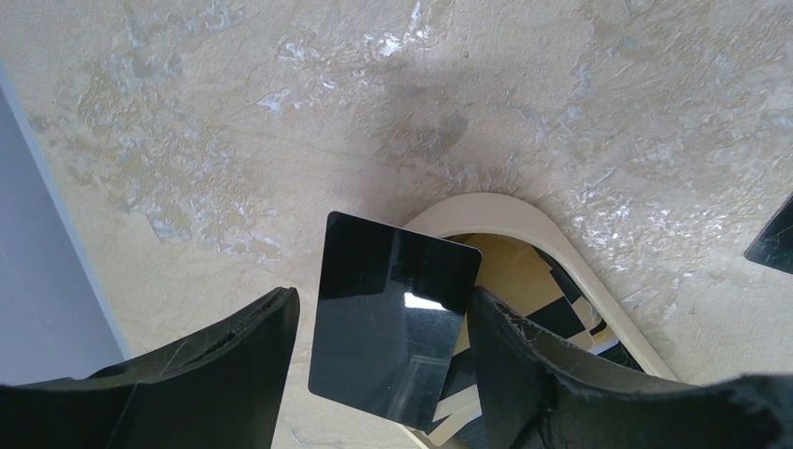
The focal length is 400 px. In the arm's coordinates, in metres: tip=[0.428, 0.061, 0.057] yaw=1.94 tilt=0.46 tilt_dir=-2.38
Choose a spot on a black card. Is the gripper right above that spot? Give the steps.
Black card: at (397, 278)
Where the gripper would land: (381, 296)
Offset right in the picture ≈ 0.007 m
Offset up in the picture ≈ 0.011 m
Picture right, in the arm's axes = (cos(yaw), sin(yaw)) = (cos(1.94), sin(1.94)) = (-0.361, 0.933)
Picture up, in the arm's axes = (-sin(yaw), cos(yaw)) = (-0.933, -0.361)
Move = offset right × picture right + offset up × picture up = 0.007 × (-0.361, 0.933) + 0.011 × (-0.933, -0.361) = (-0.013, 0.003) m
Goal = tip + move = (0.428, 0.061) + (-0.013, 0.003) = (0.415, 0.064) m
Length of the move = √((-0.013)² + 0.003²) = 0.013 m
Lined up (within 0.02 m)? 0.013 < 0.02, so yes
